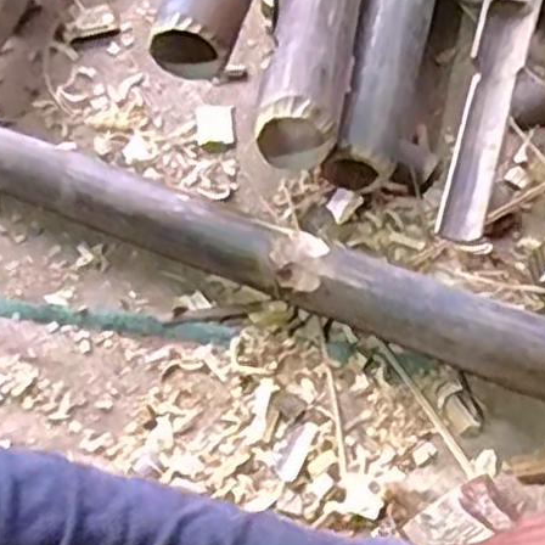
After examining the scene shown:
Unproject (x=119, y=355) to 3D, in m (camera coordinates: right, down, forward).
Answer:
(-0.116, 0.064, 0.662)

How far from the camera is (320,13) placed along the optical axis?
0.654 metres

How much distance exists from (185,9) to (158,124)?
15.1 centimetres

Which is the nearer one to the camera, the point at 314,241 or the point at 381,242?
the point at 314,241

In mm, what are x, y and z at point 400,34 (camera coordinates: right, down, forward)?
(104, -193, 691)

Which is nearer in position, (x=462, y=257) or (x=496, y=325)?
(x=496, y=325)

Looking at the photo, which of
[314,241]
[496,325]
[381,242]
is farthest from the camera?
[381,242]

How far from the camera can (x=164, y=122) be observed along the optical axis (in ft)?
2.529

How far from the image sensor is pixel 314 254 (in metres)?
0.615

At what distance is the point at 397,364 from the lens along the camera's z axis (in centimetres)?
63.1

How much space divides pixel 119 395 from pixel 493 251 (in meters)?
0.309

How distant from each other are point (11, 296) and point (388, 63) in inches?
13.91

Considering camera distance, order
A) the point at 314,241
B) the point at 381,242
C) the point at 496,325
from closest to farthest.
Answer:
the point at 496,325
the point at 314,241
the point at 381,242

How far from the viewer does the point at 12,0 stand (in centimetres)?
78.3

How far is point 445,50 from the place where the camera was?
77.6cm

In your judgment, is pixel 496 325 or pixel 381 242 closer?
pixel 496 325

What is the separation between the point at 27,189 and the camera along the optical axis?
0.708 meters

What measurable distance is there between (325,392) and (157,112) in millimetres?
311

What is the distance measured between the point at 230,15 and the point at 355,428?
326 mm

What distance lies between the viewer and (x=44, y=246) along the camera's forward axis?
2.354ft

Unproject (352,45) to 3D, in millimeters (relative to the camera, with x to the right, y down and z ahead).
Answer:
(63, -178, 673)

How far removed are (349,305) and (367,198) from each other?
122 mm

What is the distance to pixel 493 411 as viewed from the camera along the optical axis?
0.599m
